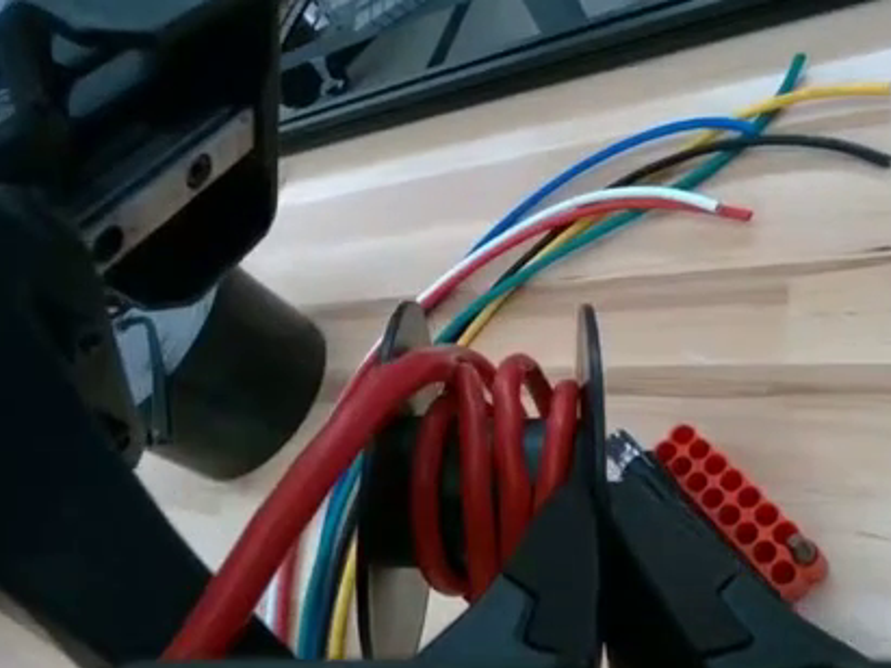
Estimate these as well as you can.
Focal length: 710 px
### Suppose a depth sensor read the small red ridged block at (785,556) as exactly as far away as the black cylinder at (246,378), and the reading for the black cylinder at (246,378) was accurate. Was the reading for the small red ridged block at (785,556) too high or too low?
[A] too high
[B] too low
[A]

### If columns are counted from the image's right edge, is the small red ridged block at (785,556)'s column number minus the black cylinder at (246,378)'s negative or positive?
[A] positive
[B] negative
[B]

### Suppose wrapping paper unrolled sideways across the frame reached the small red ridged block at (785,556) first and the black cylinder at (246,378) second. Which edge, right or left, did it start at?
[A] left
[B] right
[B]

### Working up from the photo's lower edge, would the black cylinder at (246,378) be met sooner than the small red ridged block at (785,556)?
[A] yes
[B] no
[B]

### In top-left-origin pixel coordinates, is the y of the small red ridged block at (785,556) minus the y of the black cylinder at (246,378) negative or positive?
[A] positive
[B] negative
[A]

